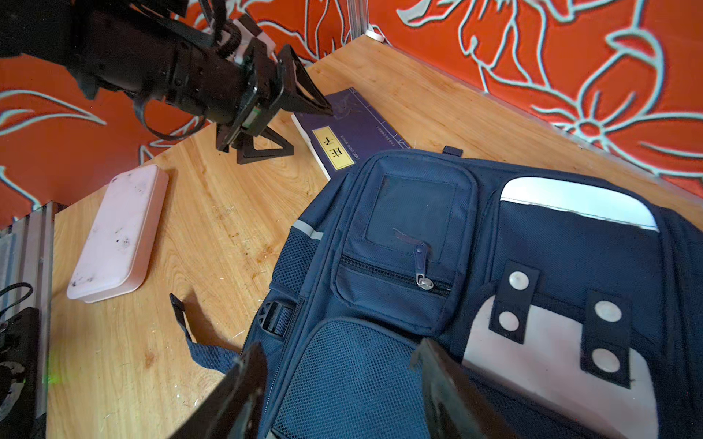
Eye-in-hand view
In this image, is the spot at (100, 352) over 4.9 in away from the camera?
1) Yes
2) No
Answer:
1)
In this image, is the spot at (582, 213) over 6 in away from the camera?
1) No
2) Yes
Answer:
2)
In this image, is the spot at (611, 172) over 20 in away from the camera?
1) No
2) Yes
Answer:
1)
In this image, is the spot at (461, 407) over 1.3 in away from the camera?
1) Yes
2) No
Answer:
1)
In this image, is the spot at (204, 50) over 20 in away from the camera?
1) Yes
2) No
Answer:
2)
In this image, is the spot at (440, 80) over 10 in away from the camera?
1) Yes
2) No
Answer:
1)
